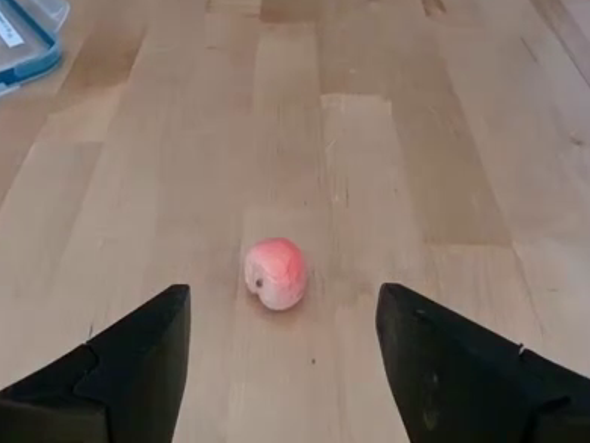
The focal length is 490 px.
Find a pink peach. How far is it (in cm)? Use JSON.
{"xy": [274, 275], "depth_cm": 21.9}
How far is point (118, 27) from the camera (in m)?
0.409
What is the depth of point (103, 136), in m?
0.318
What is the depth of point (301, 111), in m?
0.330
